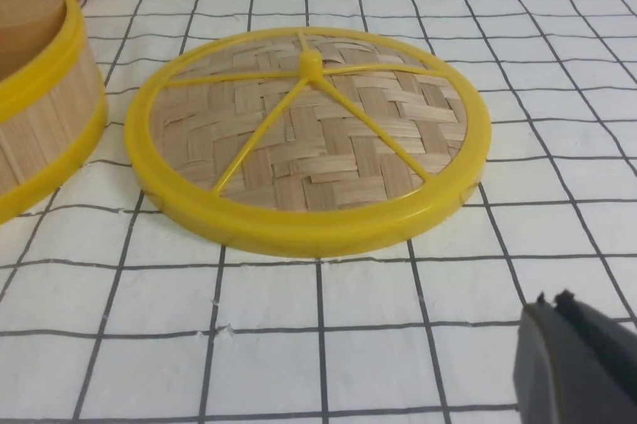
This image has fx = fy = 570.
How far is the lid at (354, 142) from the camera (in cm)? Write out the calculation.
Real size ≈ 21.3 cm
Endpoints: (125, 142), (490, 142)
Size in the image = 490 - 125 = 365 px
Depth = focal length × real size / size in the image = 570 × 21.3 / 365 = 33.3 cm
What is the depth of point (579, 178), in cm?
33.8
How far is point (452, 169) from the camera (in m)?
0.31
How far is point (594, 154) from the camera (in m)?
0.35
